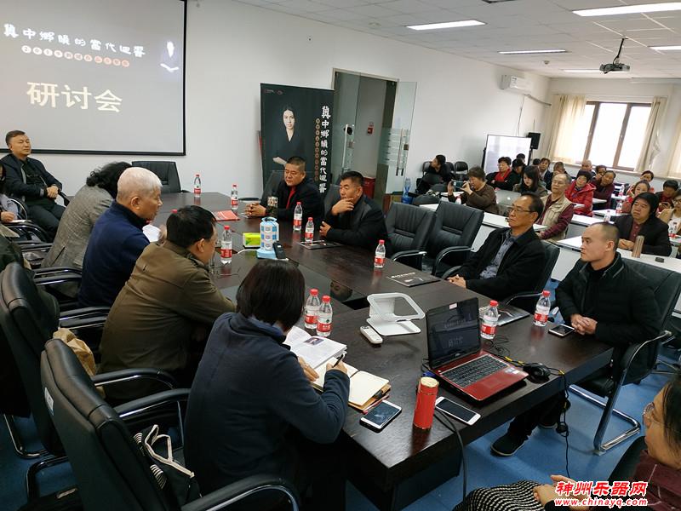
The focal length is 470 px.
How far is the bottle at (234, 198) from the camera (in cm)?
443.8
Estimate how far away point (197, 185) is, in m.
5.218
